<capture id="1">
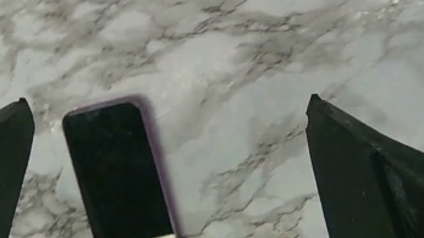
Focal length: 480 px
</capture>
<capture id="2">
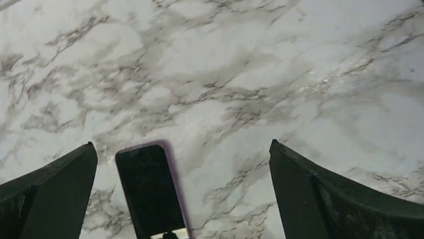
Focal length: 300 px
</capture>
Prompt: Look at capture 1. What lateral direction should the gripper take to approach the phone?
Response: left

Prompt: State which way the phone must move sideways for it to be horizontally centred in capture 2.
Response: right

